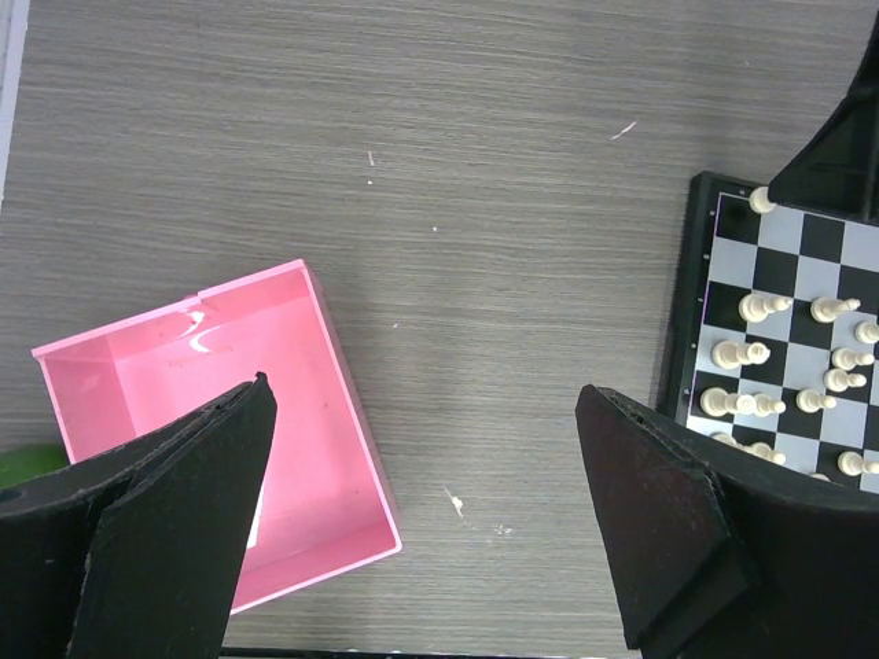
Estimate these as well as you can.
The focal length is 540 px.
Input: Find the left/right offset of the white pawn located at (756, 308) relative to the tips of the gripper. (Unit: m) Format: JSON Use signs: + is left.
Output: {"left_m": -0.220}
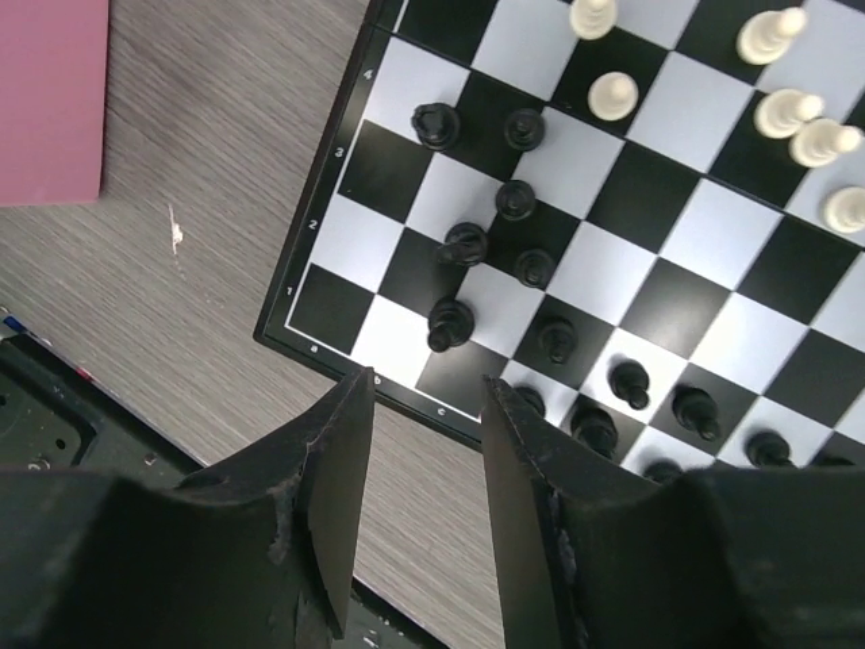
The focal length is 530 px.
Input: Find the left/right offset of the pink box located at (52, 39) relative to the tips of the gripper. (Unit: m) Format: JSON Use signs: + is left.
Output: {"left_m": 0.147}
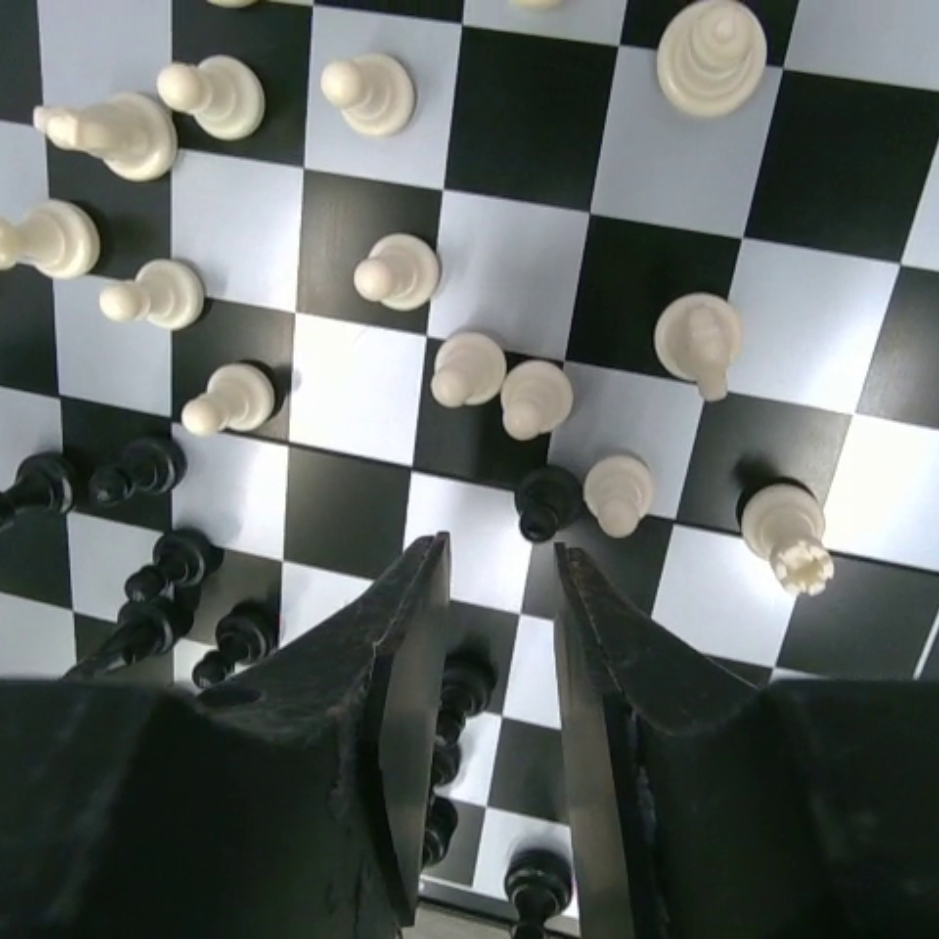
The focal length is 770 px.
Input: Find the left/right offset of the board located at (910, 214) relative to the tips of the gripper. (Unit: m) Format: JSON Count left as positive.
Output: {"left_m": -0.080}
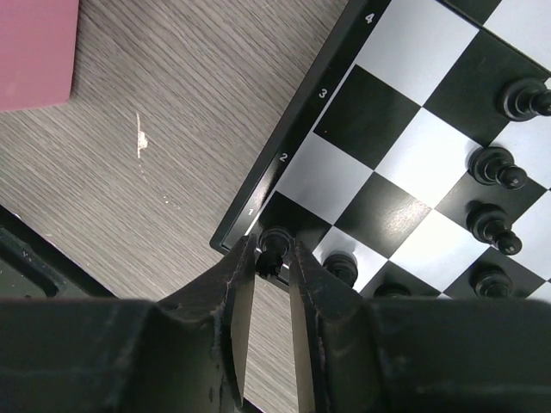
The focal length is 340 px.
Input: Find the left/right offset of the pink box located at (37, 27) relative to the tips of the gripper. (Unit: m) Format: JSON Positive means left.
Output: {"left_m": 0.094}
